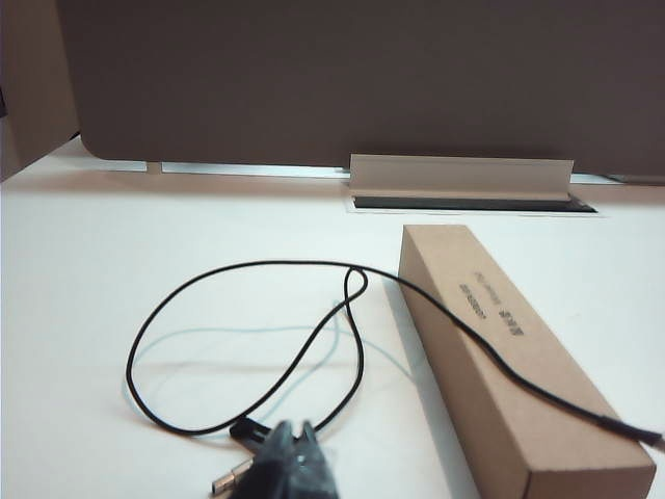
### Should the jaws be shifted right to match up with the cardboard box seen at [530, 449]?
Yes

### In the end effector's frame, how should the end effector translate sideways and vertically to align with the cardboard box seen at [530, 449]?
To line the gripper up with the cardboard box seen at [530, 449] in its own frame, it should move 4.0 in to the right and 4.7 in down.

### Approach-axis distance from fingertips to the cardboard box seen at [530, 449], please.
Measured along the approach axis, the fingertips are short of the cardboard box seen at [530, 449] by 3.7 in.

